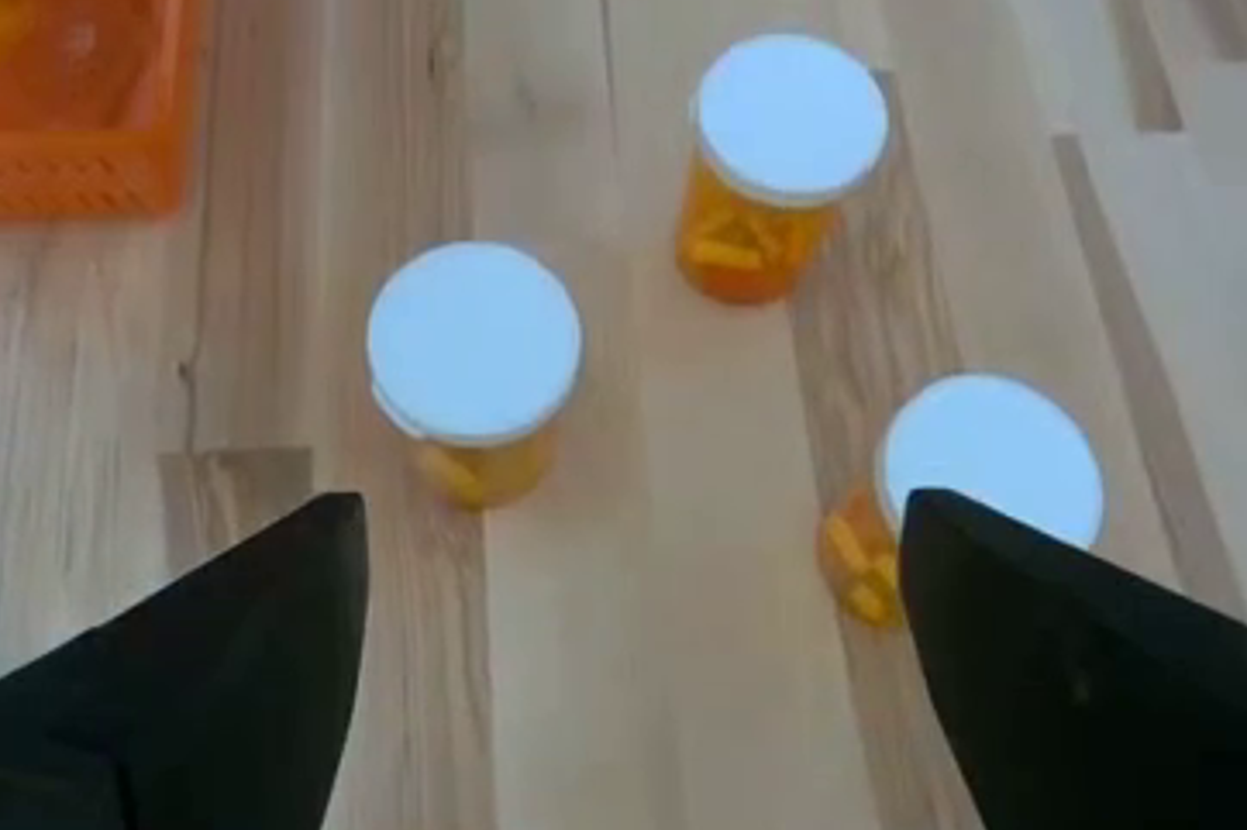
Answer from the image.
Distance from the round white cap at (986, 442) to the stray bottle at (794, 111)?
The distance is about 8.8 cm.
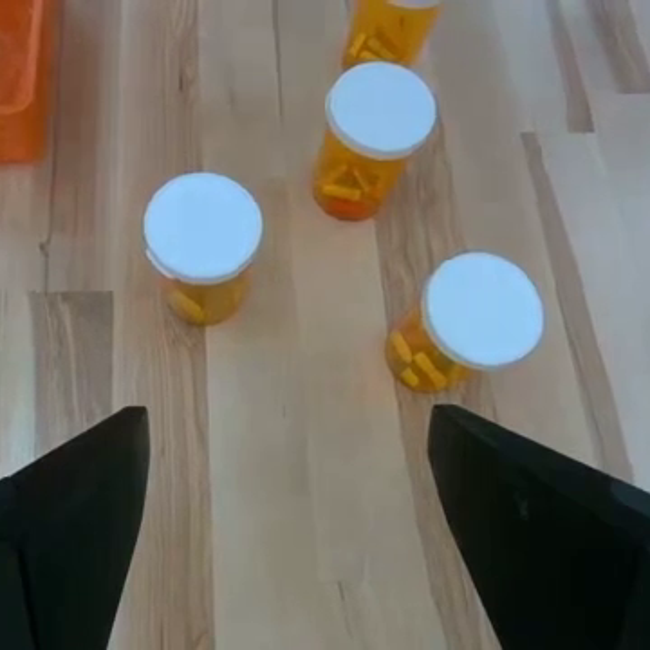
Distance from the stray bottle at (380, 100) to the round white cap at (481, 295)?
The distance is about 9.3 cm.
